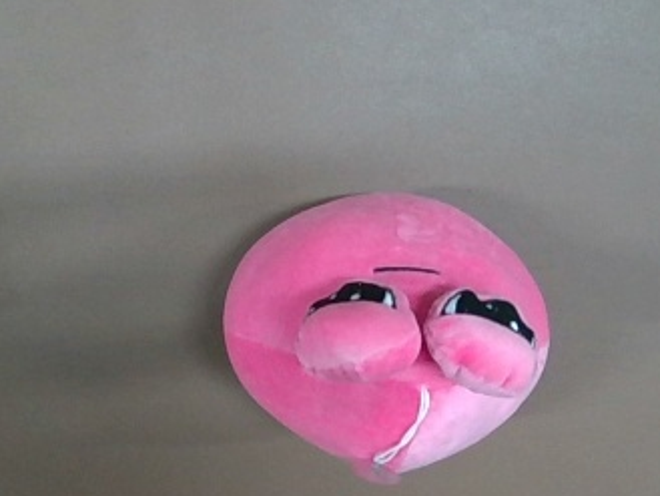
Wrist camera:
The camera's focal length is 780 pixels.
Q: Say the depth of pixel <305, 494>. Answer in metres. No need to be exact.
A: 0.54 metres.
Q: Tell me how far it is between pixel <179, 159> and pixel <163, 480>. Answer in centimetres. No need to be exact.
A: 23 centimetres.
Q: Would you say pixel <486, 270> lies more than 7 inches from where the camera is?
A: Yes.
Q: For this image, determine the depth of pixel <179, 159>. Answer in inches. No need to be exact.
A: 20 inches.
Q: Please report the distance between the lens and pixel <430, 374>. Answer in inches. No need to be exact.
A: 14 inches.
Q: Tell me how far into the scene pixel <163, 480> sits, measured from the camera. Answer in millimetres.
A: 544 millimetres.
